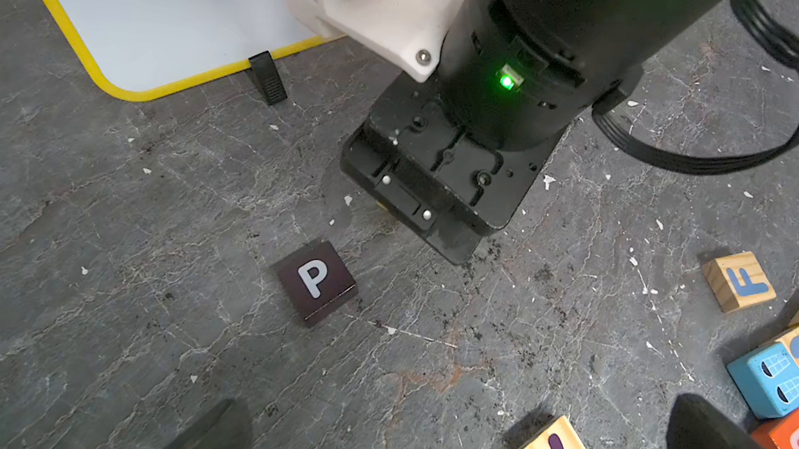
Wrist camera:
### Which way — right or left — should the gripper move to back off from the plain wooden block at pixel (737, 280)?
Left

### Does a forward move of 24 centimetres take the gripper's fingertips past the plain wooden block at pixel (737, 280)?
Yep

